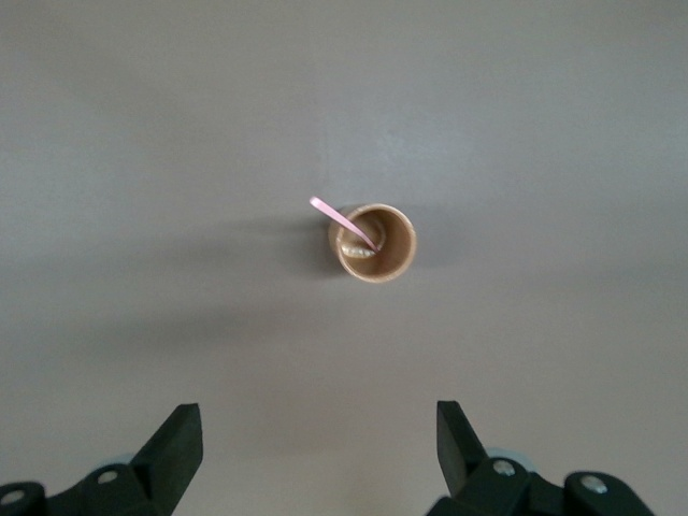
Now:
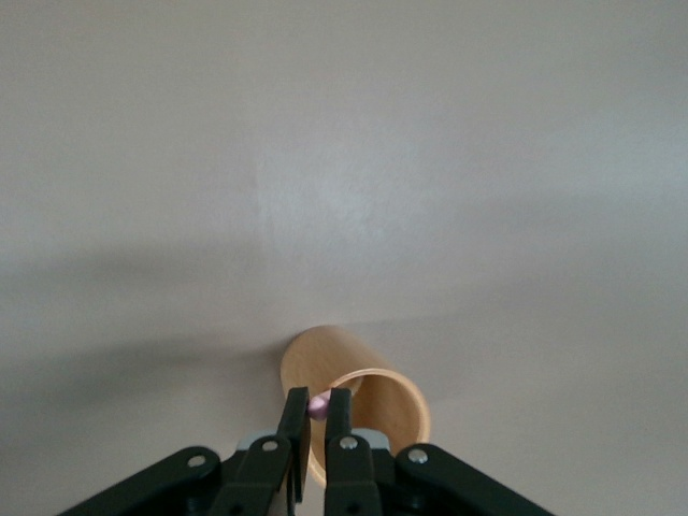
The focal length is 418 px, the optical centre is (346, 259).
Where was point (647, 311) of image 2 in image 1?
[615, 219]
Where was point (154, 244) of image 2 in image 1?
[250, 139]
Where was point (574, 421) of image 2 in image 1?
[545, 298]
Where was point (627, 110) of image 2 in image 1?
[609, 54]
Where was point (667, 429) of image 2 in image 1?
[624, 316]
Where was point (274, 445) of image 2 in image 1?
on the gripper
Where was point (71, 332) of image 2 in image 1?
[199, 193]
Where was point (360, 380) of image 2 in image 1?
[379, 237]
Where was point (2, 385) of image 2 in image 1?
[160, 221]
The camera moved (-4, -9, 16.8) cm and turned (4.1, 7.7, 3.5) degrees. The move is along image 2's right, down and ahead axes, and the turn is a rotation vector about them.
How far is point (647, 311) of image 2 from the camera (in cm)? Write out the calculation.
Match in image 1: (615, 219)
Lens distortion: small
Corrected for the turn = (615, 219) rotated by (-4.1, -7.7, -3.5) degrees = (539, 237)
Disparity in x = 539 - 647 = -108 px
Pixels from centre = 539 - 346 = 193 px
Depth = (focal length × move right - pixels from centre × move ahead) / disparity = (418 × (-4) - 193 × 16.8) / (-108) = (-1672 - 3242.4) / (-108) = -4914.4 / (-108) = 45.5 cm
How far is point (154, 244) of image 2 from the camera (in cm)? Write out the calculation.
Match in image 1: (250, 139)
Lens distortion: small
Corrected for the turn = (250, 139) rotated by (-4.1, -7.7, -3.5) degrees = (184, 174)
Disparity in y = 174 - 244 = -70 px
Pixels from centre = 174 - 259 = -85 px
Depth = (focal length × move down - pixels from centre × move ahead) / disparity = (418 × (-9) - (-85) × 16.8) / (-70) = (-3762 - (-1428)) / (-70) = -2334 / (-70) = 33.3 cm
